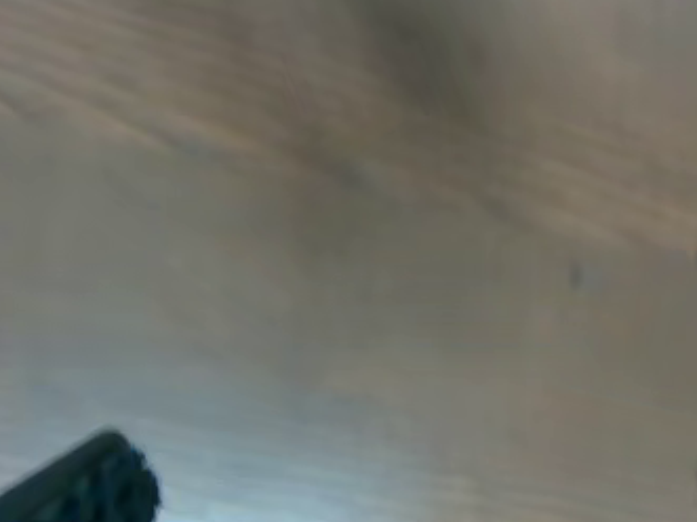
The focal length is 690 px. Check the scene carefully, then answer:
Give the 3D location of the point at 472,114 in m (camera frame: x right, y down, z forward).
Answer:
(0.072, -0.085, 0.387)

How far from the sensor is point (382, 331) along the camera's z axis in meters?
0.360

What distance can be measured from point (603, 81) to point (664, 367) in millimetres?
176

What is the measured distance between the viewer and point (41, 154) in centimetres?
34.9

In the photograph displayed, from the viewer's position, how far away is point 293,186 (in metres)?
0.365

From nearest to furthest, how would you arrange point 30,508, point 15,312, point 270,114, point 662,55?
point 30,508, point 15,312, point 270,114, point 662,55

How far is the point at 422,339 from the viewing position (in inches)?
14.28

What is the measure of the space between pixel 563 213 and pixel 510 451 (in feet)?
0.447

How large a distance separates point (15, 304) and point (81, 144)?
83 millimetres

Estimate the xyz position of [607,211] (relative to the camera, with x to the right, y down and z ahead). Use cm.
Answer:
(15.4, -2.9, 39.0)

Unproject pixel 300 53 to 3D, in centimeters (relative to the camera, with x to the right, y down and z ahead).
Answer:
(-2.6, -11.5, 37.7)

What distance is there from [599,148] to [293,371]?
8.68 inches

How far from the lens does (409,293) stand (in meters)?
0.365

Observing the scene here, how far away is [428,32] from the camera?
391 mm

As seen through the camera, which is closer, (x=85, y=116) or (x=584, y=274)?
(x=85, y=116)

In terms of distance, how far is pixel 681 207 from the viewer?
39.8 cm

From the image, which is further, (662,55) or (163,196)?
(662,55)

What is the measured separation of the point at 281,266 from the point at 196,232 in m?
0.045

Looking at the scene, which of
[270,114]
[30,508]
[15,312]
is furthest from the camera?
[270,114]

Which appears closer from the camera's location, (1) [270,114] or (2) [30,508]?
(2) [30,508]

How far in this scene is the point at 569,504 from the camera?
36.1 centimetres

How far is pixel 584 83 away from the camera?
0.401 meters

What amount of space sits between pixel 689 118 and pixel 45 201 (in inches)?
14.66
